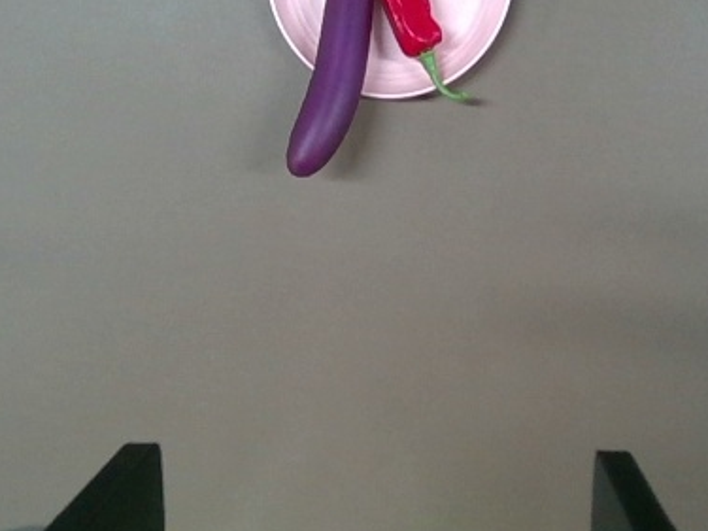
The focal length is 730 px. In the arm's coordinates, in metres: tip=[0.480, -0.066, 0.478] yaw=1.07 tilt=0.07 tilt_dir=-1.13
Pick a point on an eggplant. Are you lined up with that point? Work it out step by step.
Eggplant: pixel (340, 61)
Spot straight below the gripper: (437, 206)
Error right in the image ~ -0.069 m
Error up in the image ~ 0.122 m
Image right, in the arm's axes = (cos(yaw), sin(yaw)) = (cos(1.07), sin(1.07)) = (0.480, 0.877)
Image up, in the arm's axes = (-sin(yaw), cos(yaw)) = (-0.877, 0.480)
Move = error right * image right + error up * image up = -0.069 * (0.480, 0.877) + 0.122 * (-0.877, 0.480) = (-0.140, -0.002) m
Goal = tip + move = (0.480, -0.066) + (-0.140, -0.002) = (0.340, -0.068) m
Distance to move = sqrt((-0.140)**2 + (-0.002)**2) = 0.140 m
Lined up (within 0.02 m)? 0.140 >= 0.02, so no
